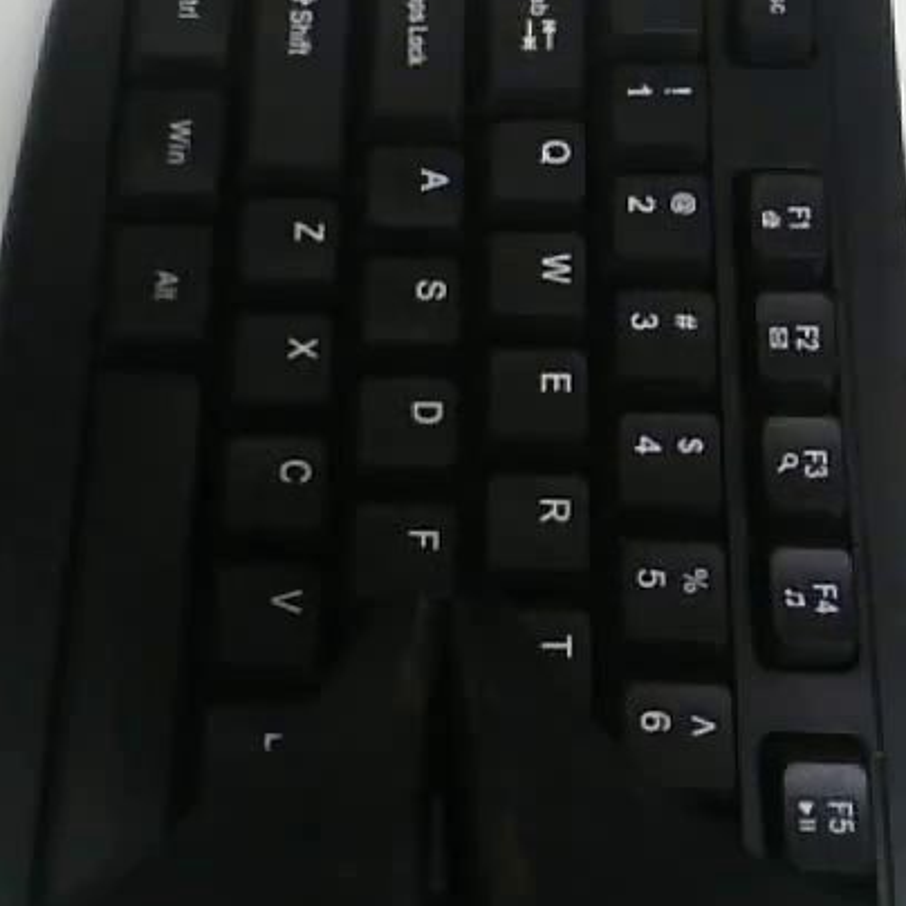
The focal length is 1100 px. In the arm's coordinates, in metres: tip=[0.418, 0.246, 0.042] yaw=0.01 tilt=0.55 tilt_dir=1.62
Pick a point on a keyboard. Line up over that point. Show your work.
Keyboard: at (440, 267)
Spot straight below the gripper: (437, 709)
Error right in the picture ≈ 0.000 m
Error up in the picture ≈ 0.065 m
Picture right, in the arm's axes = (cos(yaw), sin(yaw)) = (cos(0.01), sin(0.01)) = (1.000, 0.010)
Picture up, in the arm's axes = (-sin(yaw), cos(yaw)) = (-0.010, 1.000)
Move = error right × picture right + error up × picture up = 0.000 × (1.000, 0.010) + 0.065 × (-0.010, 1.000) = (-0.001, 0.065) m
New position = tip + move = (0.418, 0.246) + (-0.001, 0.065) = (0.417, 0.311) m
Length of the move = √((-0.001)² + 0.065²) = 0.065 m
Lined up before moving (within 0.02 m)? 0.065 ≥ 0.02, so no
